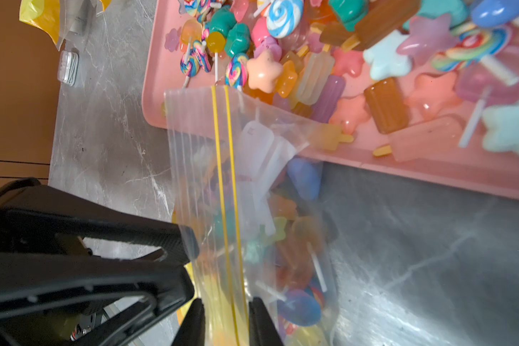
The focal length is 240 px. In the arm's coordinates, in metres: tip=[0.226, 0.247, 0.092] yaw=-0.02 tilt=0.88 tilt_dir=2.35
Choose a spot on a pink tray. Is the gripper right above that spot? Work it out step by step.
Pink tray: at (500, 174)
Where the gripper would land: (228, 310)
Error right in the image ≈ 0.087 m
Error up in the image ≈ 0.052 m
Image right, in the arm's axes = (cos(yaw), sin(yaw)) = (cos(-0.02), sin(-0.02)) = (1.000, -0.020)
Image up, in the arm's axes = (-sin(yaw), cos(yaw)) = (0.020, 1.000)
Move = error right × image right + error up × image up = 0.087 × (1.000, -0.020) + 0.052 × (0.020, 1.000) = (0.088, 0.050) m
Goal = tip + move = (0.226, 0.247) + (0.088, 0.050) = (0.314, 0.297) m
Distance to move = √(0.088² + 0.050²) = 0.101 m
Lined up (within 0.02 m)? 0.101 ≥ 0.02, so no
